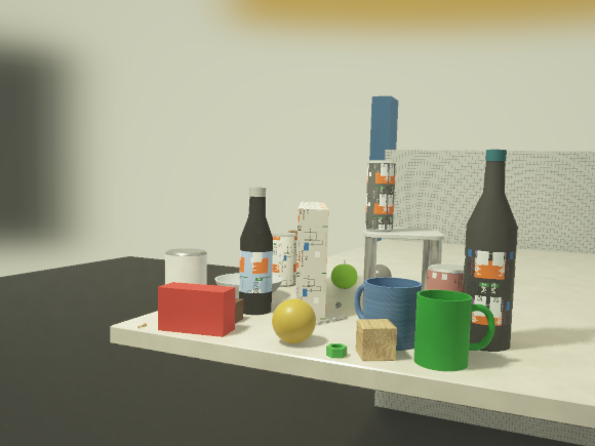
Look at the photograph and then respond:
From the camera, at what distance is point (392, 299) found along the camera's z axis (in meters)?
0.76

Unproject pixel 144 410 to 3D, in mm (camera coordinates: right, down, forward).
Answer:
(-671, 827, 2361)

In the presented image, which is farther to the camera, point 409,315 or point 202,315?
point 202,315

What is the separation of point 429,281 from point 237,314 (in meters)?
0.33

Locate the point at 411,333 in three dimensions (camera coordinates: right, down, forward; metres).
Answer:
(0.170, 0.165, 0.774)

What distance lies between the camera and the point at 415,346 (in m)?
0.71

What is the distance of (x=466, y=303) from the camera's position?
683 mm

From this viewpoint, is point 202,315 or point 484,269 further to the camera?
point 202,315

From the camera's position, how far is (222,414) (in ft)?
7.62

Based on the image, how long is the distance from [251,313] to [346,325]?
17.7cm

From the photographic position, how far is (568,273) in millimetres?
1519

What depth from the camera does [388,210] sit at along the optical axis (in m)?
0.98

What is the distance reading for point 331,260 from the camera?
65.18 inches

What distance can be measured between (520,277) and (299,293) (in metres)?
0.80

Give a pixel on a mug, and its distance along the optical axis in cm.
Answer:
(391,306), 76.4 cm

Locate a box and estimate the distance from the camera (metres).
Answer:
(312,255), 0.920 metres

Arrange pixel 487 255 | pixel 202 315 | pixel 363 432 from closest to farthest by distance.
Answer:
pixel 487 255, pixel 202 315, pixel 363 432

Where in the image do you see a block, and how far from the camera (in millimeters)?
(196, 309), 833 millimeters

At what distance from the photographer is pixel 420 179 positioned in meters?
2.27

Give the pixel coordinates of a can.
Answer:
[285, 257]

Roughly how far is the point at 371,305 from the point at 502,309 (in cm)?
19.4
